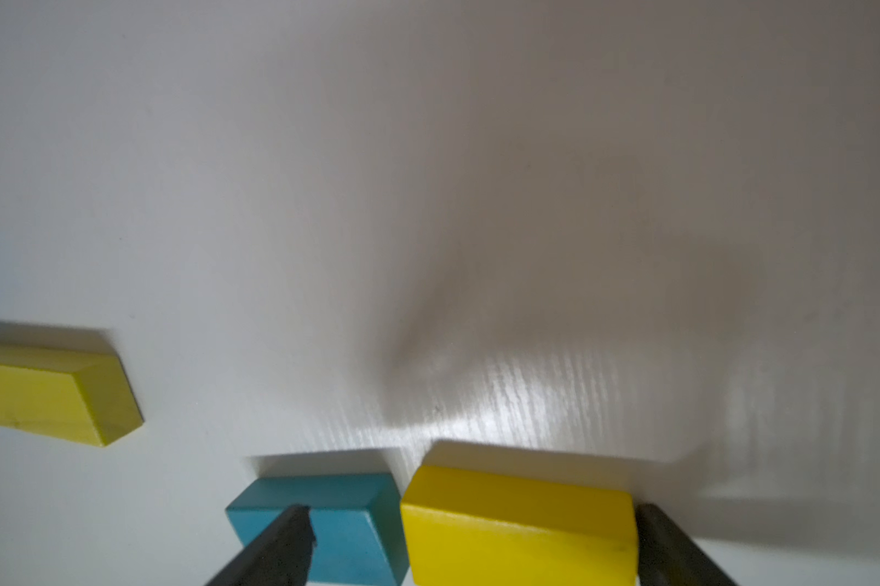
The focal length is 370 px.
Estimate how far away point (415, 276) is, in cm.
9.3
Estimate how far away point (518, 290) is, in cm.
8.8
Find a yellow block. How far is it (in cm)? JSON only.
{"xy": [524, 544], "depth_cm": 9.0}
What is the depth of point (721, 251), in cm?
7.5
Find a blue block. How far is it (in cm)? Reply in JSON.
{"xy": [357, 522], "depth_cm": 10.7}
